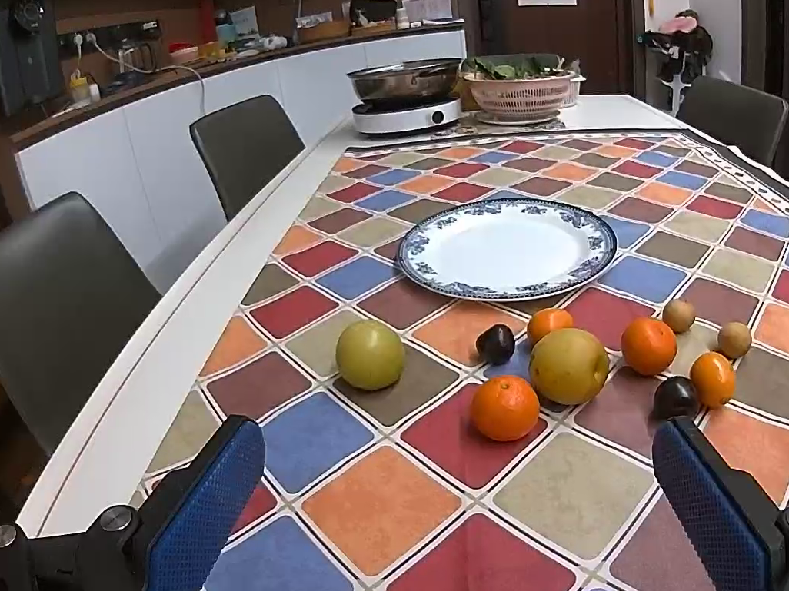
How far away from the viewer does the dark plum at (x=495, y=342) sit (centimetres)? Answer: Around 33 centimetres.
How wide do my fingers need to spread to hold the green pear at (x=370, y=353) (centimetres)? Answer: It measures about 5 centimetres.
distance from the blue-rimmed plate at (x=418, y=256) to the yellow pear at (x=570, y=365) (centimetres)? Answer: Just about 24 centimetres.
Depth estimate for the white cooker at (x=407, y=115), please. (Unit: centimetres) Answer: Its depth is about 94 centimetres.
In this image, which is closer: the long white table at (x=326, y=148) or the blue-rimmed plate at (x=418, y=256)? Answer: Closer: the blue-rimmed plate
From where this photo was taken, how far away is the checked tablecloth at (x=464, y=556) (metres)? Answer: The camera is 0.21 metres from the checked tablecloth at (x=464, y=556).
